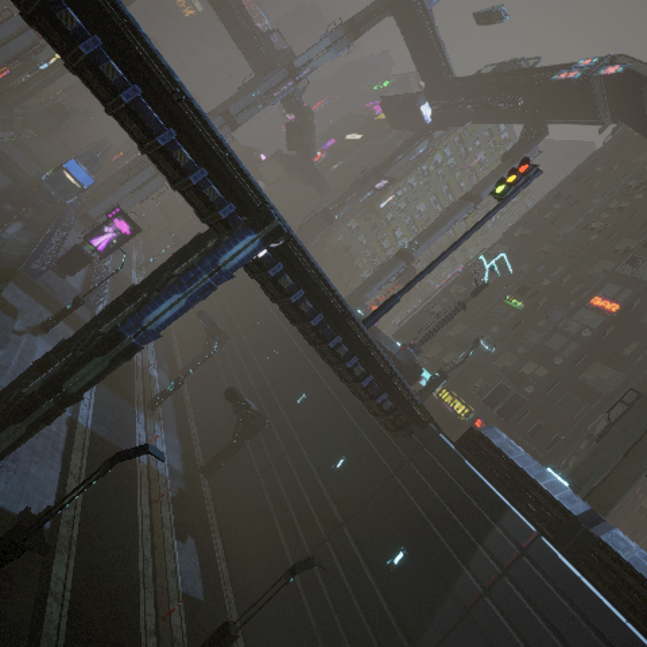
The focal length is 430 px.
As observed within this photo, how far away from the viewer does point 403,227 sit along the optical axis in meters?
72.7

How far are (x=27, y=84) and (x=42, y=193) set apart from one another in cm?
2617

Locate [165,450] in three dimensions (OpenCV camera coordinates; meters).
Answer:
(-8.76, 6.97, 25.80)

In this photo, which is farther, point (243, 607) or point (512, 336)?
point (512, 336)

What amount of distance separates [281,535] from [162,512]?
221 inches

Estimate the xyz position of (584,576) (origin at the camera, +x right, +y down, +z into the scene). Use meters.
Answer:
(8.67, 8.27, 14.59)

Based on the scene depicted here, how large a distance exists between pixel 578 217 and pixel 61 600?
4599 cm

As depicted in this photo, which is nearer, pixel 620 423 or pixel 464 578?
pixel 464 578

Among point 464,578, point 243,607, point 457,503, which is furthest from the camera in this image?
point 243,607

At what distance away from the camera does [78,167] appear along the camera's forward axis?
38311 millimetres

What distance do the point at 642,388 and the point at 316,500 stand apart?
24.0 metres

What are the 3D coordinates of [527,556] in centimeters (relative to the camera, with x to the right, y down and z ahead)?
(724, 807, 1558)

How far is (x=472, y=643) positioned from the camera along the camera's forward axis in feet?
49.7

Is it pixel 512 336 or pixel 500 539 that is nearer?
pixel 500 539

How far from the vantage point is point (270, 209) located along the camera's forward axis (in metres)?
14.2

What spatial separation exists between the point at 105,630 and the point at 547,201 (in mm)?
46020

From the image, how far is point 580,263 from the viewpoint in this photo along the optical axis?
3527cm

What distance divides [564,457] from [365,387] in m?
17.0

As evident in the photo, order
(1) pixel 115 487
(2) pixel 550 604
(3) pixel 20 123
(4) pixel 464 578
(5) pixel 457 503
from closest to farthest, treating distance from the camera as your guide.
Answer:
(2) pixel 550 604 < (4) pixel 464 578 < (5) pixel 457 503 < (1) pixel 115 487 < (3) pixel 20 123

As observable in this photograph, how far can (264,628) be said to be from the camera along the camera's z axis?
19.7m

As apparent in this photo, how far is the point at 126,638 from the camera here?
15.0 meters

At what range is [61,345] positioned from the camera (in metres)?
16.1

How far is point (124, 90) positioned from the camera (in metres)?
11.3
